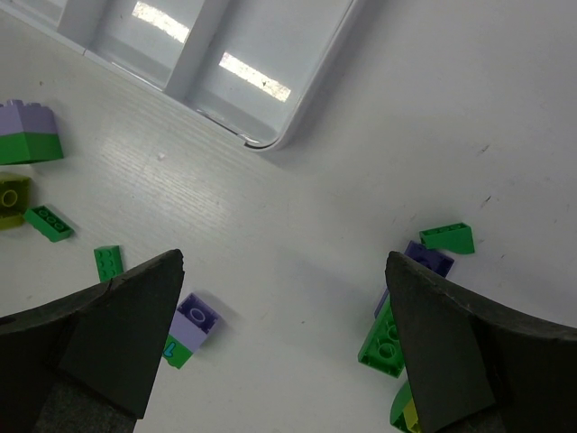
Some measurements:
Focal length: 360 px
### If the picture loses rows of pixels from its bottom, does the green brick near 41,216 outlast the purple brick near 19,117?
no

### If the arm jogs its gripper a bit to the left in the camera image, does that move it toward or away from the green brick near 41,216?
toward

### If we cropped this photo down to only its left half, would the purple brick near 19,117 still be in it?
yes

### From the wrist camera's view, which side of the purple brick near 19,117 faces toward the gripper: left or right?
right

